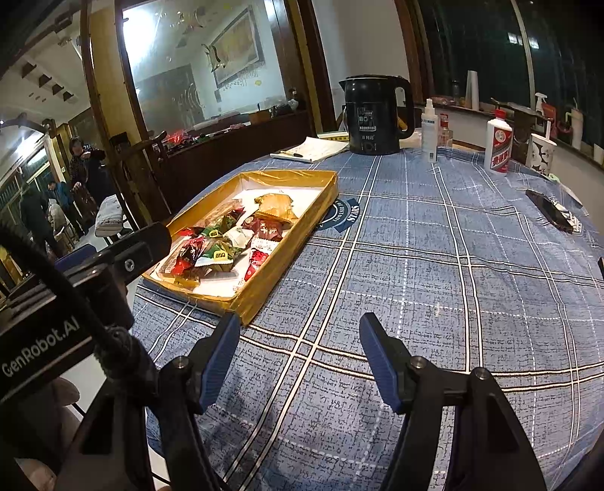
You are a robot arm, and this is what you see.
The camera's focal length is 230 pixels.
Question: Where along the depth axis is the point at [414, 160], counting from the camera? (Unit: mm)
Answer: 513 mm

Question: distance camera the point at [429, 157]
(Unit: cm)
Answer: 48.7 cm

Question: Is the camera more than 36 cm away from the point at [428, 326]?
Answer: no

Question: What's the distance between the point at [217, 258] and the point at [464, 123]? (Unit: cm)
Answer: 170.6 cm

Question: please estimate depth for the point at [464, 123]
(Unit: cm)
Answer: 107.7 cm

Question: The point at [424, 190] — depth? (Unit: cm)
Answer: 38.3 cm

